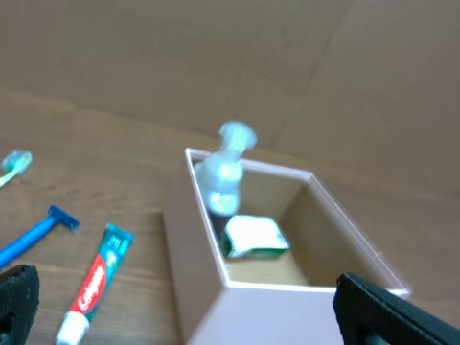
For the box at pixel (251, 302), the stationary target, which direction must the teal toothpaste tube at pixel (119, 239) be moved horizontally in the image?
Right.
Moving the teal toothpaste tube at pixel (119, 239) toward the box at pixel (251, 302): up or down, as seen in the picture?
Down.
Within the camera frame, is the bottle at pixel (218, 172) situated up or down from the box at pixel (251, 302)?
Up.
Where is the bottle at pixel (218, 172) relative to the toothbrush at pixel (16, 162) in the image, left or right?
Right.
